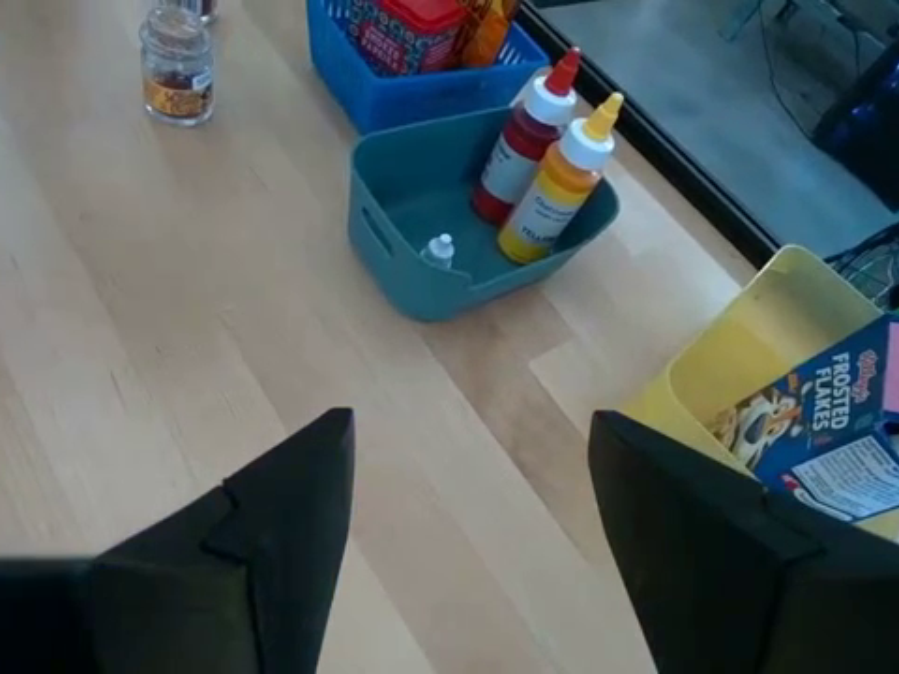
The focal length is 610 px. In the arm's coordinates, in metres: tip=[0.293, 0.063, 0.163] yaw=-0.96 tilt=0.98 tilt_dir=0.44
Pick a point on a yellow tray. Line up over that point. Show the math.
Yellow tray: at (705, 386)
Spot straight below the gripper: (341, 615)
Gap right in the image ≈ 0.223 m
Gap up in the image ≈ 0.146 m
Image right, in the arm's axes = (cos(yaw), sin(yaw)) = (cos(-0.96), sin(-0.96)) = (0.574, -0.819)
Image up, in the arm's axes = (-sin(yaw), cos(yaw)) = (0.819, 0.574)
Move = gap right × image right + gap up × image up = 0.223 × (0.574, -0.819) + 0.146 × (0.819, 0.574) = (0.248, -0.099) m
Target = tip + move = (0.293, 0.063) + (0.248, -0.099) = (0.541, -0.036) m
Distance to move = √(0.248² + (-0.099)²) = 0.267 m
Lined up before the move (within 0.02 m)? 0.267 ≥ 0.02, so no
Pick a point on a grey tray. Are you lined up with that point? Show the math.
Grey tray: at (407, 283)
Spot straight below the gripper: (341, 615)
Gap right in the image ≈ 0.019 m
Gap up in the image ≈ 0.160 m
Image right, in the arm's axes = (cos(yaw), sin(yaw)) = (cos(-0.96), sin(-0.96)) = (0.574, -0.819)
Image up, in the arm's axes = (-sin(yaw), cos(yaw)) = (0.819, 0.574)
Move = gap right × image right + gap up × image up = 0.019 × (0.574, -0.819) + 0.160 × (0.819, 0.574) = (0.142, 0.076) m
Target = tip + move = (0.293, 0.063) + (0.142, 0.076) = (0.435, 0.139) m
Distance to move = √(0.142² + 0.076²) = 0.161 m
Lined up (within 0.02 m)? 0.161 ≥ 0.02, so no
